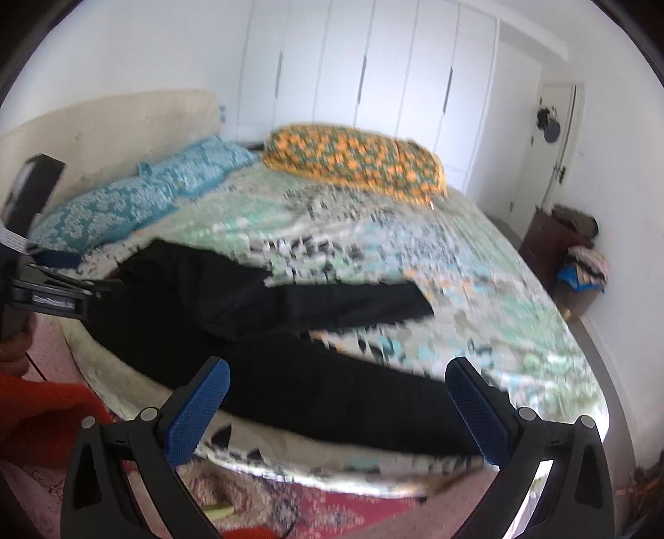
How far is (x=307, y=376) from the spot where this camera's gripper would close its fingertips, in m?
0.269

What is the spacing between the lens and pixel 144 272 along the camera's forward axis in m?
0.491

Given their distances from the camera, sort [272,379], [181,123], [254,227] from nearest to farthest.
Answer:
[272,379] < [254,227] < [181,123]

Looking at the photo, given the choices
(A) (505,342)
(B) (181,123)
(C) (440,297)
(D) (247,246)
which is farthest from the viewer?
(B) (181,123)

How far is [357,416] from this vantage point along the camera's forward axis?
32.5cm

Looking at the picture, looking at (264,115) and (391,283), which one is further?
(264,115)

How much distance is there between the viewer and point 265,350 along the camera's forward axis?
15.97 inches

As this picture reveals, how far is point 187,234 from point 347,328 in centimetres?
59.3

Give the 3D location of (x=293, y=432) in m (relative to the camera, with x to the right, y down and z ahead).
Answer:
(-0.058, 0.199, 0.301)

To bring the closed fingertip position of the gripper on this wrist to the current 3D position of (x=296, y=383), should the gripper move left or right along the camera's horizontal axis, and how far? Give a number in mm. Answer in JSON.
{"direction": "left", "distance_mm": 60}

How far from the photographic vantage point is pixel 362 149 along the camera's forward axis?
43.50 inches

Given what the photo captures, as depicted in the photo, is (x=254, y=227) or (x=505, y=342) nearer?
(x=505, y=342)

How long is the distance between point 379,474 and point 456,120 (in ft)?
8.618

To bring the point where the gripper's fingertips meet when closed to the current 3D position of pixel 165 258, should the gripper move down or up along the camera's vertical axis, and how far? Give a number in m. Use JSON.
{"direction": "up", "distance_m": 0.102}

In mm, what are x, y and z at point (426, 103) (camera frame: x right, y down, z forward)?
(829, -1666, 1804)

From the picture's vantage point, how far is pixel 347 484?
0.967ft

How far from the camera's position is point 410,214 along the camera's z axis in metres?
1.026

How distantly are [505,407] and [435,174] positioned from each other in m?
1.228

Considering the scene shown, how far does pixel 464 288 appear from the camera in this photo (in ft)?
2.109

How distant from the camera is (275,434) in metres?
0.296

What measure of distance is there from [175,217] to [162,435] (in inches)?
37.50

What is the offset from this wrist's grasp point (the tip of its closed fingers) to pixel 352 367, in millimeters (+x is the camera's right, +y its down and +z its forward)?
(25, 98, 269)

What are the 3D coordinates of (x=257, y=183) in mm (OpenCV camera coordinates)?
(-396, -512, 1168)

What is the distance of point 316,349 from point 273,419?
0.146m

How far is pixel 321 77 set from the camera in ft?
5.784

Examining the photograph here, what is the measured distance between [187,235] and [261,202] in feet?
1.144

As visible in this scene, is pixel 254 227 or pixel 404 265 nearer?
pixel 404 265
